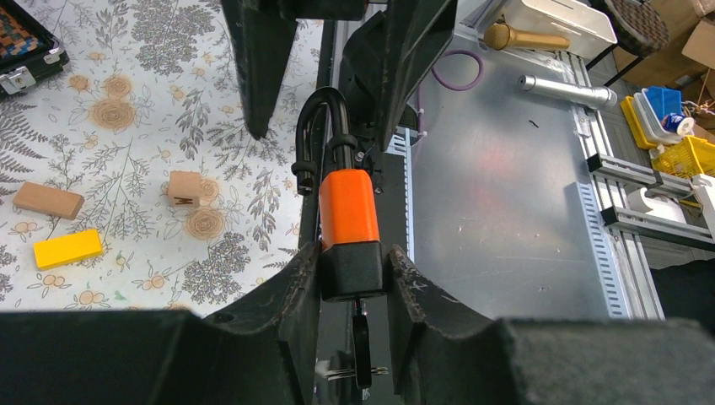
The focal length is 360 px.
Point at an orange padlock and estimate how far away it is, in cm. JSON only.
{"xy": [347, 215], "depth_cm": 11.7}
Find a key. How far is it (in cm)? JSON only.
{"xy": [362, 337], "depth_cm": 11.3}
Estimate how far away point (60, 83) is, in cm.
41.7
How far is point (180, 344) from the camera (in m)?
0.035
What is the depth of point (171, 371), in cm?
3.3
